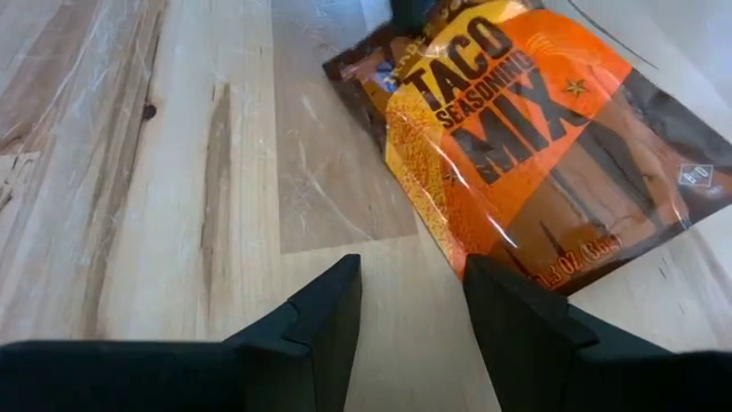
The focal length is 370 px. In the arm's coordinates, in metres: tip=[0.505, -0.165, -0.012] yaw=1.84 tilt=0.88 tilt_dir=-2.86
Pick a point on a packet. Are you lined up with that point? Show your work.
Packet: at (557, 166)
Where the gripper would land if it went straight down: (402, 278)
Error right in the image: about 0.041 m
Error up in the image: about 0.021 m
Image right, in the arm's axes = (cos(yaw), sin(yaw)) = (cos(1.84), sin(1.84)) = (-0.266, 0.964)
Image up, in the arm's axes = (-sin(yaw), cos(yaw)) = (-0.964, -0.266)
Move = error right * image right + error up * image up = 0.041 * (-0.266, 0.964) + 0.021 * (-0.964, -0.266) = (-0.031, 0.034) m
Target = tip + move = (0.505, -0.165) + (-0.031, 0.034) = (0.474, -0.131) m
Distance to move = sqrt((-0.031)^2 + 0.034^2) = 0.046 m
Lined up (within 0.02 m)? 0.046 >= 0.02, so no
